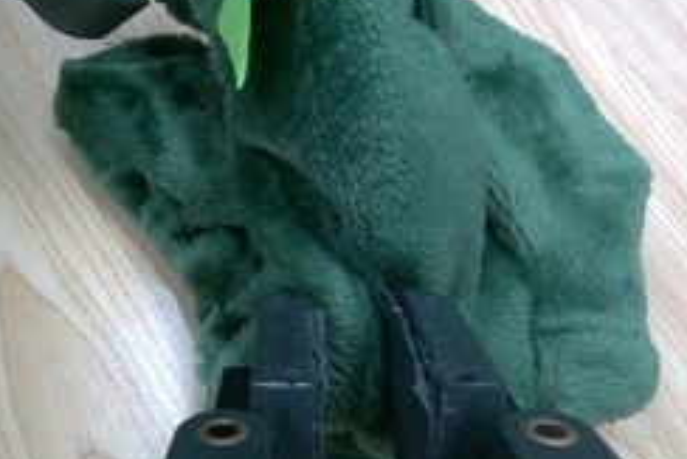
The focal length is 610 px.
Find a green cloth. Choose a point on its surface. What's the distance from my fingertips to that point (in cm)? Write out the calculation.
Where the fingertips would meet: pixel (348, 330), depth: about 11.2 cm
Green cloth: pixel (412, 159), depth: about 9.4 cm
Ahead = object depth - fingertip depth = 9.4 - 11.2 = -1.8 cm
Right of the fingertips: about 0.8 cm
Down from the fingertips: about -2.7 cm
Straight-line distance = sqrt(ahead^2 + right^2 + down^2) = sqrt((-1.8)^2 + 0.8^2 + (-2.7)^2) = 3.3 cm
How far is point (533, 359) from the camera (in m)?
0.115
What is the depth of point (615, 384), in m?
0.121
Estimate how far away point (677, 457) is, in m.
0.164
